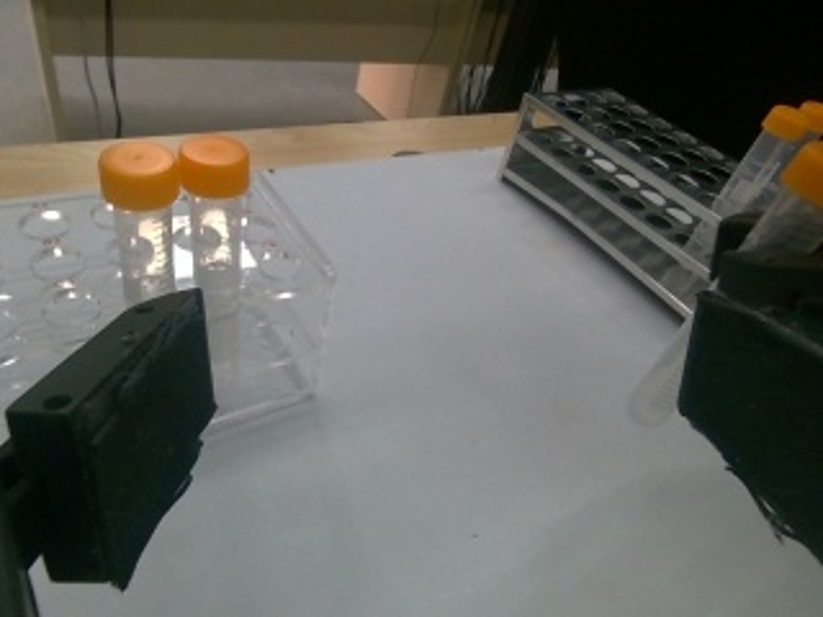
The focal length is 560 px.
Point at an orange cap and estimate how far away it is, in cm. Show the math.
Pixel: (217, 165)
Edges: (181, 167), (248, 167)
Apparent span = 248 - 181 = 67 px
Physical span ~ 1.9 cm
Distance = focal length * physical span / apparent span = 560 * 1.9 / 67 = 15.9 cm
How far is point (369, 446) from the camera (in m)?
0.246
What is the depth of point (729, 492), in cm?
26.7
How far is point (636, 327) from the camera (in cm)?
35.1
